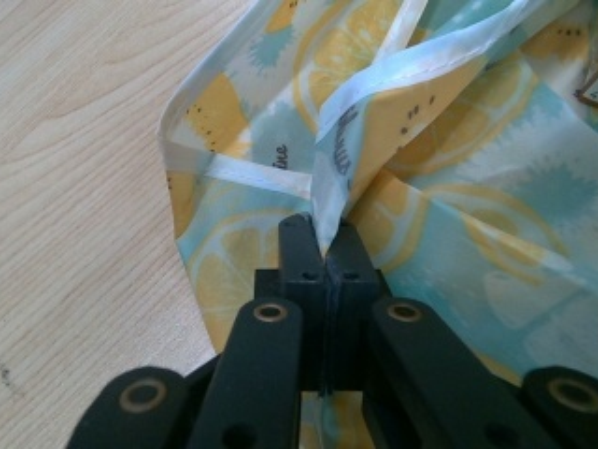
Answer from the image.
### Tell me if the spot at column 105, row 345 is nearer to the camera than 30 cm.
yep

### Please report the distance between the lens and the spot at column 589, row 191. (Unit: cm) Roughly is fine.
9 cm

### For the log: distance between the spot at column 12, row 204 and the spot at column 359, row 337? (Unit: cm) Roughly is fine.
13 cm

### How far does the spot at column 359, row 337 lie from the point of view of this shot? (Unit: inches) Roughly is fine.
3 in

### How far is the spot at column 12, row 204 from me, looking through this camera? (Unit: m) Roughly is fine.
0.13 m

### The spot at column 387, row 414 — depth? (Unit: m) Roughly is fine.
0.07 m

